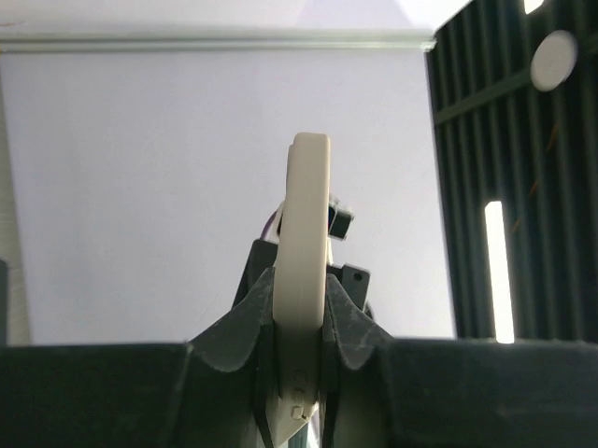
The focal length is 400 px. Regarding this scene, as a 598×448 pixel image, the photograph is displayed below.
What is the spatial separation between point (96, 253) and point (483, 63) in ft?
7.900

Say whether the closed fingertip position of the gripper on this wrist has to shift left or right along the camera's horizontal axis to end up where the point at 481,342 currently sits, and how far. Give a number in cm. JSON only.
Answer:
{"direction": "right", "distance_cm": 1.7}

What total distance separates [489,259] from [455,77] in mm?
1217

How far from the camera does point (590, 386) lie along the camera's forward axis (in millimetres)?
31

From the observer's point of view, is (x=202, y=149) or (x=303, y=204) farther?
(x=202, y=149)

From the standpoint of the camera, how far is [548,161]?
2.053 meters

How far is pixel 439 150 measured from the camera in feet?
9.692

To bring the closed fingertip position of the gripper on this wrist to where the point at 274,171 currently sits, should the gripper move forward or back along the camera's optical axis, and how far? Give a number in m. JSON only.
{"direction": "forward", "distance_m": 0.760}

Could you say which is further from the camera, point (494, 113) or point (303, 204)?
point (494, 113)

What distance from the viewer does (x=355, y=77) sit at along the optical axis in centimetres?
94.9

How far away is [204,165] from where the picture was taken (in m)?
0.876

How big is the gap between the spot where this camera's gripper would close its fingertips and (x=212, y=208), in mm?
756

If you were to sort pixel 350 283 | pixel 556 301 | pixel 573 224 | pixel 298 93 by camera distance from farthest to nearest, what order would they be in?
pixel 556 301, pixel 573 224, pixel 298 93, pixel 350 283

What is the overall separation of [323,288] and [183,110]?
0.843 metres

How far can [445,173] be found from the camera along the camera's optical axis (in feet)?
9.591

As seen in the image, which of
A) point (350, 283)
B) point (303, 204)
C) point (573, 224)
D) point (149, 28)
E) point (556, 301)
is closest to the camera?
point (303, 204)

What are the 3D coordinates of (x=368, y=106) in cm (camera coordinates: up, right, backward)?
(27.9, 16.6, -95.8)

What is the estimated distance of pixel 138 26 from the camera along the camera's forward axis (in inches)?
31.36

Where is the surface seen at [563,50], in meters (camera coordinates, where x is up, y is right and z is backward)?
(0.774, 1.182, -1.769)

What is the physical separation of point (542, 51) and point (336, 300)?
2.256 m

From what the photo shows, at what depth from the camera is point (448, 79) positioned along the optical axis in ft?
9.037

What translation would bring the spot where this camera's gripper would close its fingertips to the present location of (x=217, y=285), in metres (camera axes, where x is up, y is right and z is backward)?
(-0.114, -0.177, -0.732)

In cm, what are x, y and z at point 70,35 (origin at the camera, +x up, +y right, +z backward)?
(36.9, -44.8, -79.1)

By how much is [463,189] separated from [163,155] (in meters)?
2.355

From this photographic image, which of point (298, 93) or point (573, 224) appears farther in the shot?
point (573, 224)

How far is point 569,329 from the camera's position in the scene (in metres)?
2.051

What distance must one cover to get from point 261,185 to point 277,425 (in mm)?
808
